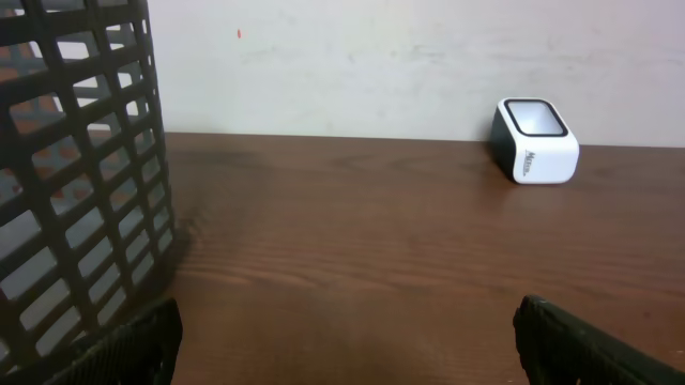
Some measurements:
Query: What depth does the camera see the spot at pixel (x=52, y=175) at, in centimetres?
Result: It's 17.1 cm away.
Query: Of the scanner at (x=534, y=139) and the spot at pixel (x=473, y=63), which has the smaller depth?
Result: Looks like the scanner at (x=534, y=139).
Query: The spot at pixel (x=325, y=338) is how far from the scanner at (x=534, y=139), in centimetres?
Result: Around 37.6 cm.
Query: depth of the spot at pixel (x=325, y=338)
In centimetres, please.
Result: The spot at pixel (x=325, y=338) sits about 27.7 cm away.
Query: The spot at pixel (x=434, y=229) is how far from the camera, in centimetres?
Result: The camera is 39.9 cm from the spot at pixel (x=434, y=229).
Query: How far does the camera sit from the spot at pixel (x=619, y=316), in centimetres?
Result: I'd say 29.9 cm.
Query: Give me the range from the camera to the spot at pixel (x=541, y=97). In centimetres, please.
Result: It's 56.8 cm away.
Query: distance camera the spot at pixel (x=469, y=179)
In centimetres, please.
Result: Its depth is about 49.6 cm.
